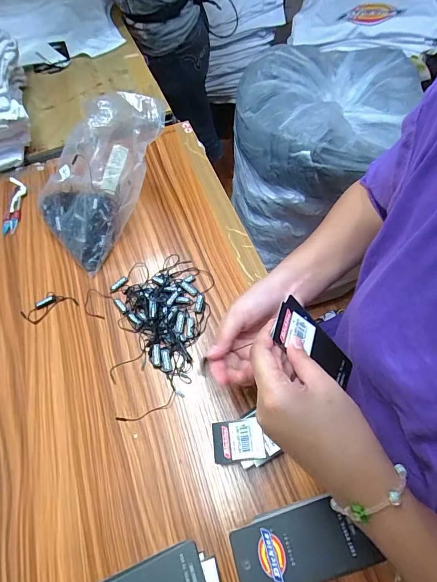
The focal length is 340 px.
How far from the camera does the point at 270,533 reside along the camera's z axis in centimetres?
28.9

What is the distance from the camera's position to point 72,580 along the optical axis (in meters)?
0.335

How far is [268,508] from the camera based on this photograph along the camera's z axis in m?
0.347

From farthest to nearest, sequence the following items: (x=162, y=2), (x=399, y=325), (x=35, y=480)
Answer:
(x=162, y=2) → (x=35, y=480) → (x=399, y=325)

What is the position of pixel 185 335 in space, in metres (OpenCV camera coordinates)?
(-0.042, 0.056, 0.439)

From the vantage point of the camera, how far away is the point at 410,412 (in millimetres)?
254

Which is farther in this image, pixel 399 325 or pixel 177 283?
pixel 177 283

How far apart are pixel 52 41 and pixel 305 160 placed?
731mm

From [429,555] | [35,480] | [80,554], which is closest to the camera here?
[429,555]

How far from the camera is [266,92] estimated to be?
0.768m

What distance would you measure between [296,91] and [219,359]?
0.722 m

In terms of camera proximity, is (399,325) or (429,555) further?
(399,325)

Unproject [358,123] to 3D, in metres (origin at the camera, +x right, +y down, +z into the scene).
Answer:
(0.342, -0.412, 0.791)

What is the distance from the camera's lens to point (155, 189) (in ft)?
1.893

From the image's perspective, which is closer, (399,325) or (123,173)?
(399,325)

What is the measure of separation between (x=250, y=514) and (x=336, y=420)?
0.611ft

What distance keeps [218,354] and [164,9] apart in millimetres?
994

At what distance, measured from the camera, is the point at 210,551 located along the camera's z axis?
33.5 cm

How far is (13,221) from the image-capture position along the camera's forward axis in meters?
0.567

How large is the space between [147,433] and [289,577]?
0.630ft

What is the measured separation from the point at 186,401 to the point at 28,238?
1.216 ft

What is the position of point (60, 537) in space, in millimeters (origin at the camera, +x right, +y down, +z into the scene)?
(-157, 244, 354)

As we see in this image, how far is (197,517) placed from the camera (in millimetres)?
350
